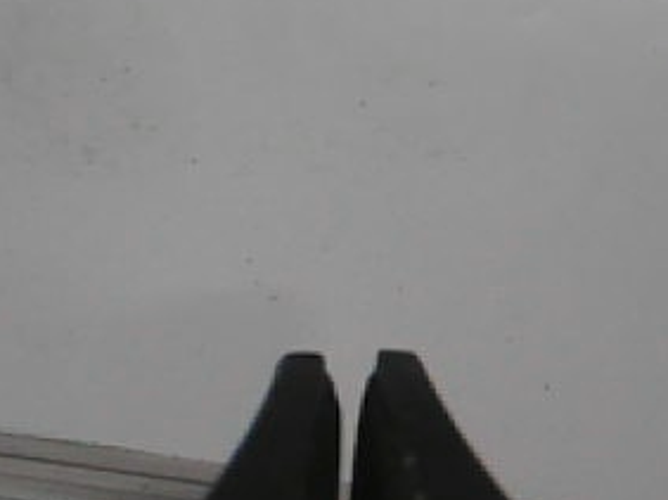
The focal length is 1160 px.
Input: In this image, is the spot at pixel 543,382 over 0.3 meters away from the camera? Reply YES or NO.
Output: NO
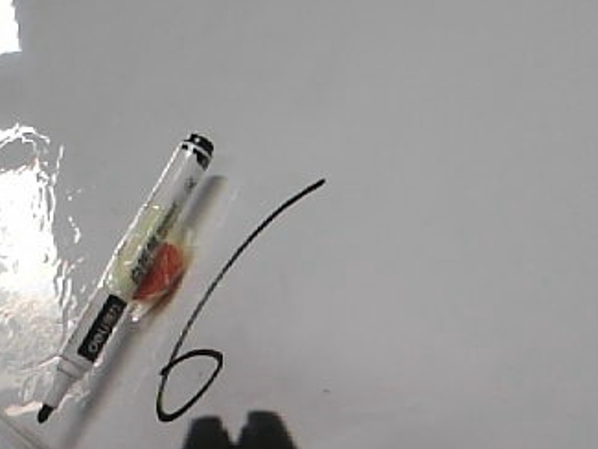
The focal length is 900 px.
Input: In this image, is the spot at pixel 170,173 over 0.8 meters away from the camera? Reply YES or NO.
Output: NO
